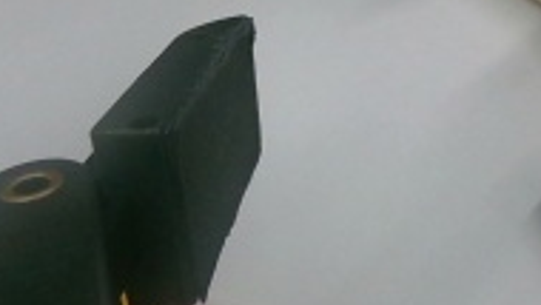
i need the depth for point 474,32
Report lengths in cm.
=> Around 34.3 cm.
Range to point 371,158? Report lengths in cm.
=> Around 29.8 cm.
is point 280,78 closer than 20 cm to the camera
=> No.
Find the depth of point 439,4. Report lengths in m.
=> Around 0.358 m.
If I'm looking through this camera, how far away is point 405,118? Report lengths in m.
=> Around 0.311 m.
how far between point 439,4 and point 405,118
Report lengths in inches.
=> Around 3.6 in.
